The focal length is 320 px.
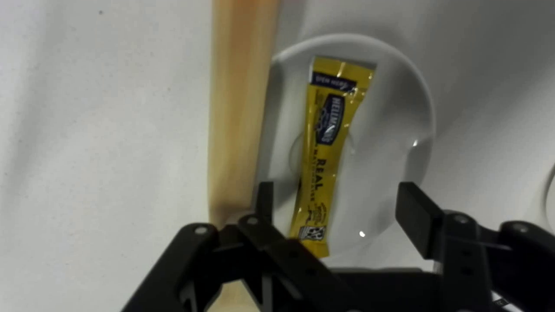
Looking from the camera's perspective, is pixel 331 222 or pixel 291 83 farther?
pixel 331 222

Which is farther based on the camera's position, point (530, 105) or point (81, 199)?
point (530, 105)

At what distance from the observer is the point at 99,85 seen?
0.131 m

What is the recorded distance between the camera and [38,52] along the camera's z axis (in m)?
0.121

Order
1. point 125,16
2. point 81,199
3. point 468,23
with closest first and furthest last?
point 125,16 → point 81,199 → point 468,23

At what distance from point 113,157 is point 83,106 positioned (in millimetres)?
25

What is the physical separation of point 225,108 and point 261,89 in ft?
0.059

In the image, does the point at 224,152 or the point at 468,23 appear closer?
the point at 224,152

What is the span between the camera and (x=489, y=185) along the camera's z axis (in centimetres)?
23.2

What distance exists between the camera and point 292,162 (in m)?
0.170

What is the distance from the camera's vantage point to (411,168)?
0.194 m

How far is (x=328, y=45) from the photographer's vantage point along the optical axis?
0.148 meters

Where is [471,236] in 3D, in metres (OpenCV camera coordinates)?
(0.066, 0.027, 0.109)

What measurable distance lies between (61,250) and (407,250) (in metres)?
0.215

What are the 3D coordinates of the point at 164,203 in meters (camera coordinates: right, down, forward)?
(-0.058, 0.023, 0.161)

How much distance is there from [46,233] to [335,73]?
6.04 inches

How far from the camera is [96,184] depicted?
0.482 feet

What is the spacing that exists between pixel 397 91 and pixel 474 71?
0.187ft

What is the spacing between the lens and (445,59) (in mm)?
178

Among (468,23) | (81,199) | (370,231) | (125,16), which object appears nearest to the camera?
(125,16)

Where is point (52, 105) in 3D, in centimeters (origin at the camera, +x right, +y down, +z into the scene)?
(-9.2, -2.1, 12.9)

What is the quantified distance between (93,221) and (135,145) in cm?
4.4

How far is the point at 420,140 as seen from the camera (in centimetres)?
18.7
